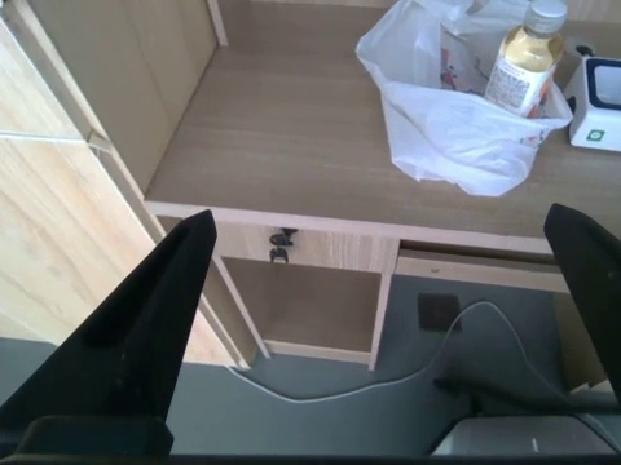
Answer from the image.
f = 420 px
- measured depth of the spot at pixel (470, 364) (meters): 1.057
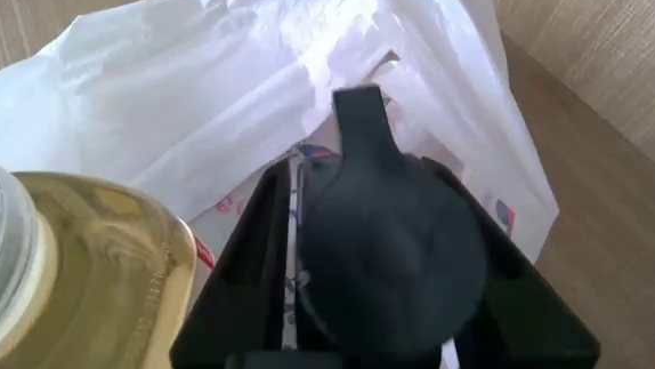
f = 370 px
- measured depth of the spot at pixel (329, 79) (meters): 0.227
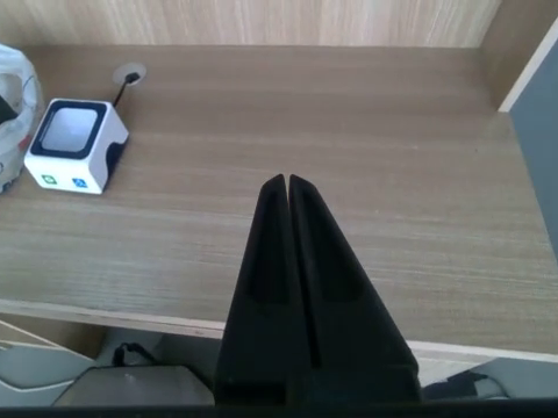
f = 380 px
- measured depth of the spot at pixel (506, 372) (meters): 1.058
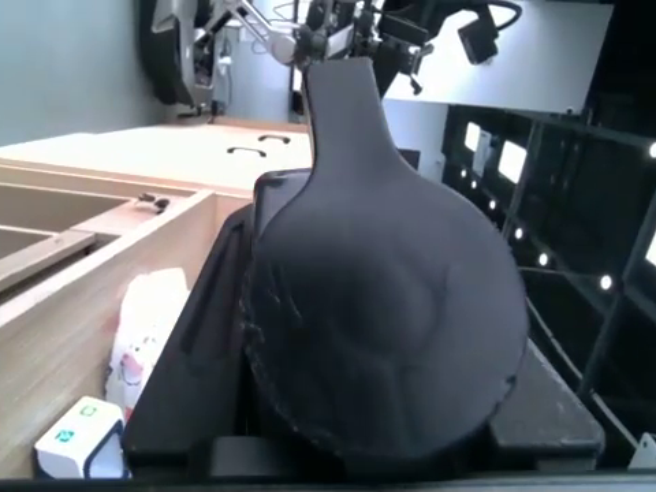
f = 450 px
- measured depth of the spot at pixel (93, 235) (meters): 0.651
